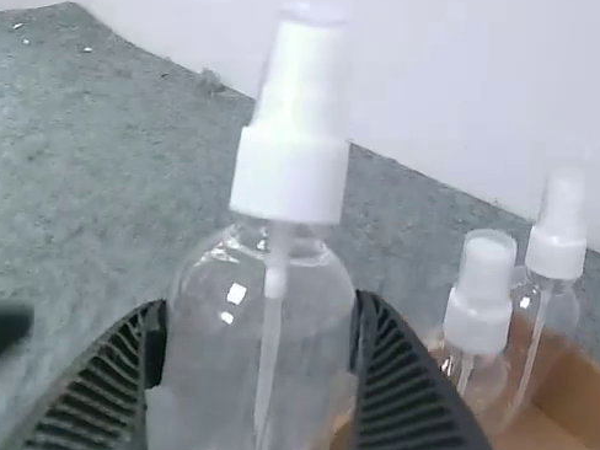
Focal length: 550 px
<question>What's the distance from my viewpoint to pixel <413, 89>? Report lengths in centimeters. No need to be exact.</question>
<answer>roughly 58 cm</answer>
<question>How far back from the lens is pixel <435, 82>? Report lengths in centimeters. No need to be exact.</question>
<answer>roughly 56 cm</answer>
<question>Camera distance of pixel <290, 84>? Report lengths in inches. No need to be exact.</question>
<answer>roughly 4 in</answer>
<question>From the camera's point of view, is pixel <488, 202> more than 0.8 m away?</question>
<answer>no</answer>
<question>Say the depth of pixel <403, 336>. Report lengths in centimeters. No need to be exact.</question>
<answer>roughly 11 cm</answer>
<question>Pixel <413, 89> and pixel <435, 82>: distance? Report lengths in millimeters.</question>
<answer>roughly 25 mm</answer>
